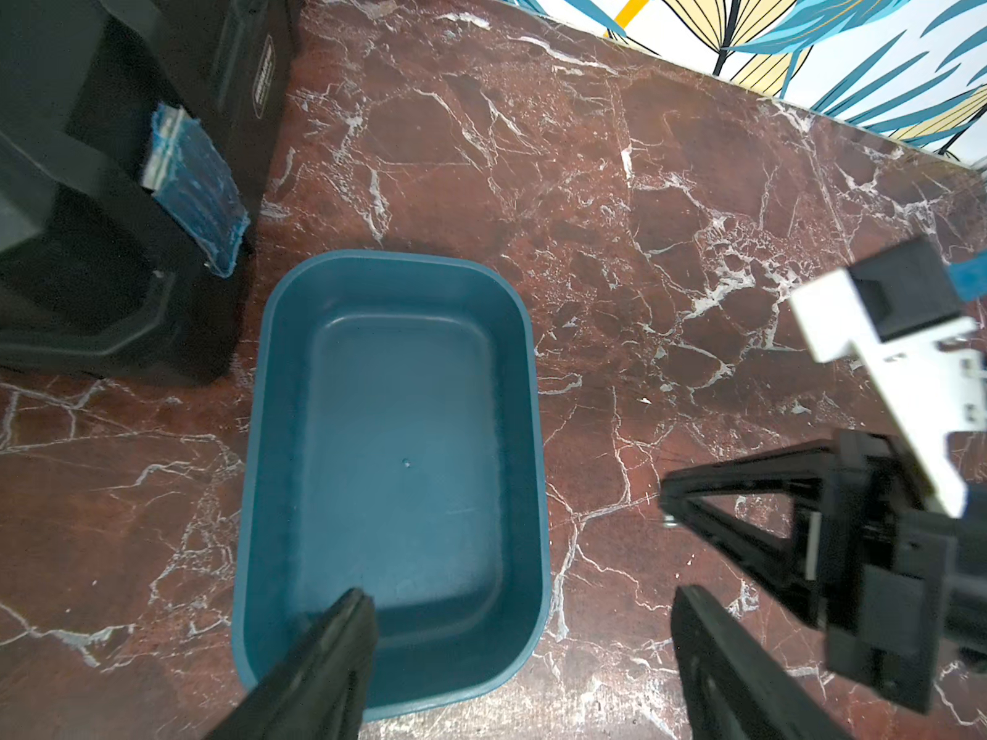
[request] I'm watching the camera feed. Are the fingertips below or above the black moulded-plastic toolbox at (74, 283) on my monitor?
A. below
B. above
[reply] A
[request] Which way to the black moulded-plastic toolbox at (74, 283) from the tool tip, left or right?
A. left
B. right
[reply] A
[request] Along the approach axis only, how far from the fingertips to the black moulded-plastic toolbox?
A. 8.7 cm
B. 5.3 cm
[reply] A
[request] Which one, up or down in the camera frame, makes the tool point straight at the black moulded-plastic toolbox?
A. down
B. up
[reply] B
